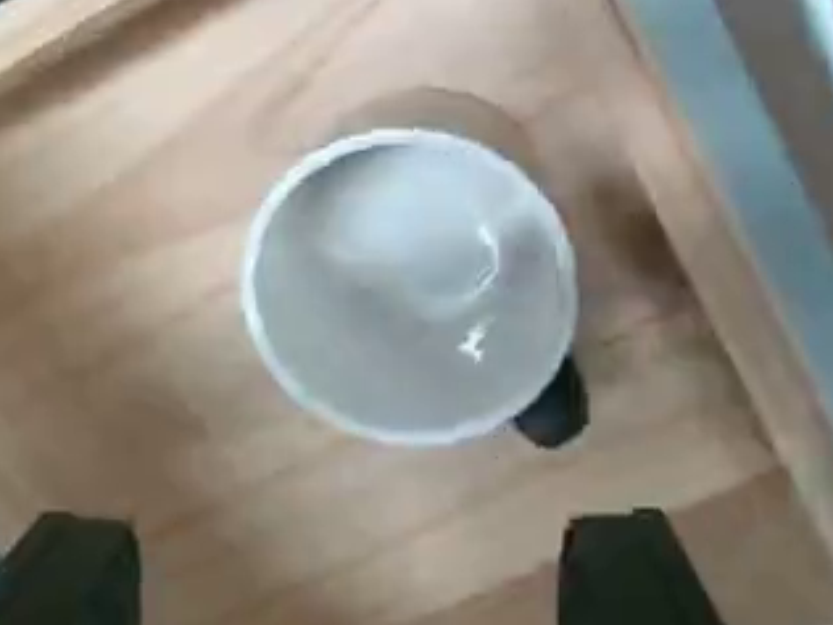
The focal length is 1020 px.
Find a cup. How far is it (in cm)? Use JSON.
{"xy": [407, 283], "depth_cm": 36.9}
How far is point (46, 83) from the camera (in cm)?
36.5
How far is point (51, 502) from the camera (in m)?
0.41
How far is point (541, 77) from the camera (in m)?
0.35
